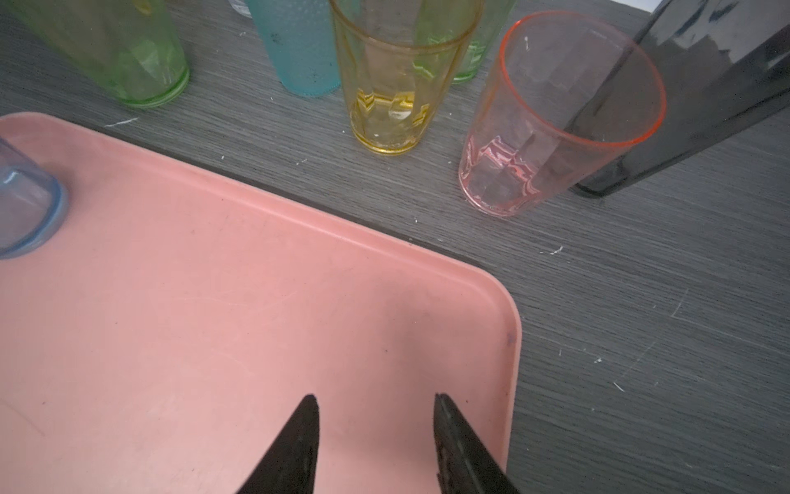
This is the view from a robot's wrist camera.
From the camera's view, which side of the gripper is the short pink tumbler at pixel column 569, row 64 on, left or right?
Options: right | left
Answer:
right
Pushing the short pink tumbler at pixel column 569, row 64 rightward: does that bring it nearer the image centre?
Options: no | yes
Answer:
no
